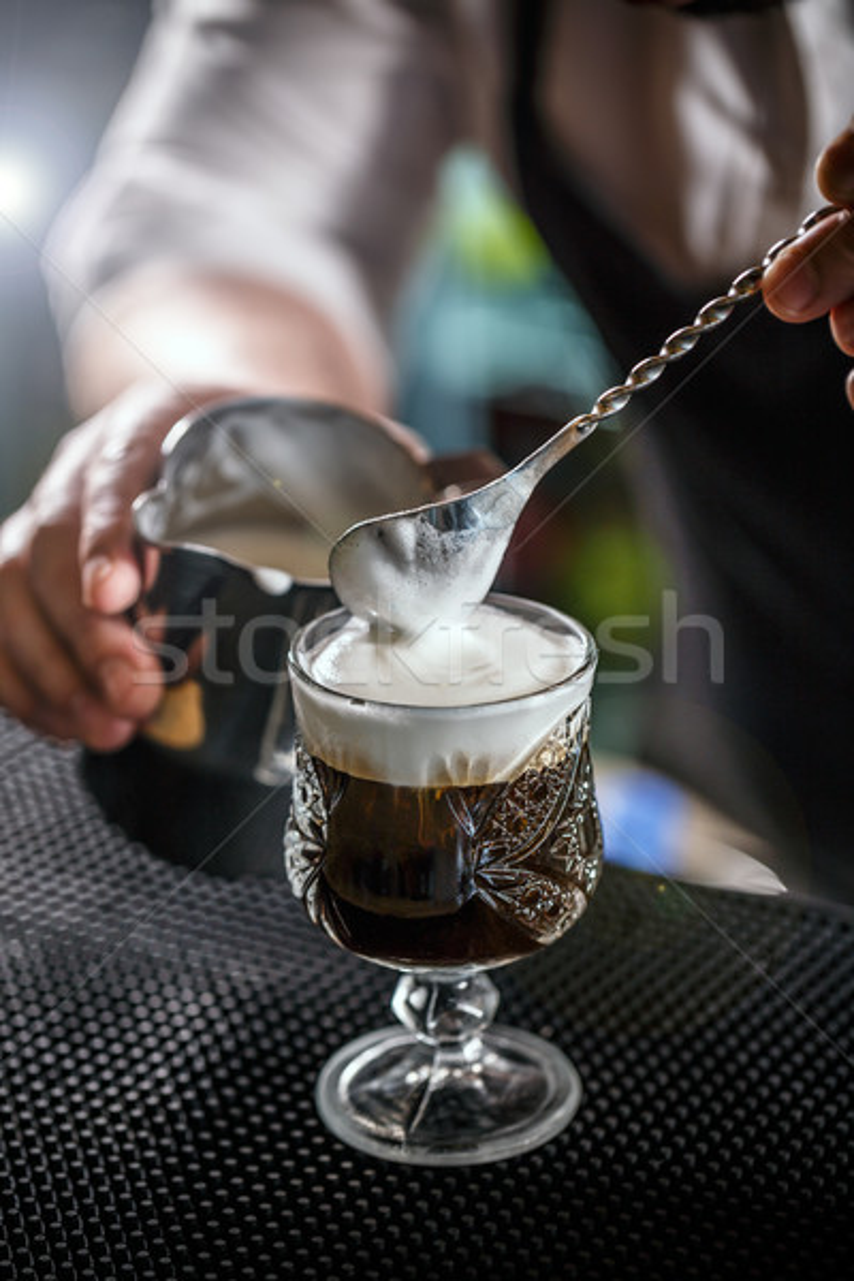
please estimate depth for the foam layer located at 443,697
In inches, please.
Roughly 20.9 inches.
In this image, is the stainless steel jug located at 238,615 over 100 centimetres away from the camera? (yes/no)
No.
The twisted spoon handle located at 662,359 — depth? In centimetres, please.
Roughly 52.6 centimetres.
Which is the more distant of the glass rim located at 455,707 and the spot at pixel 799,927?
The spot at pixel 799,927.
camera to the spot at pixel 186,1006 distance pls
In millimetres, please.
Roughly 594 millimetres.
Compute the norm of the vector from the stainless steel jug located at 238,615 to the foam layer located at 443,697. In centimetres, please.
Roughly 9.1 centimetres.
